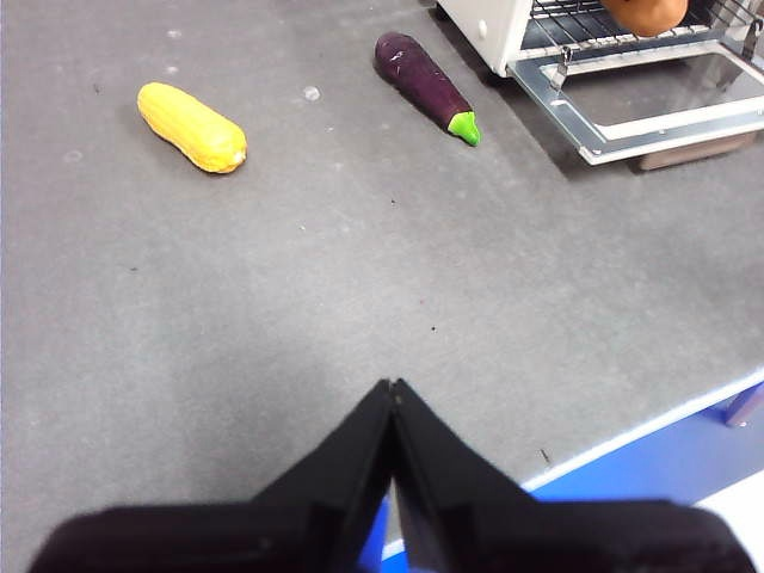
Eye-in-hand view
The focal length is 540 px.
To get my fingers lined up with the yellow corn cob @ (208, 137), which way and how far do I move sideways? Roughly is fine. 155 mm to the left, roughly.
would 200 mm of forward travel leave the gripper short of the yellow corn cob @ (208, 137)
Yes or no? yes
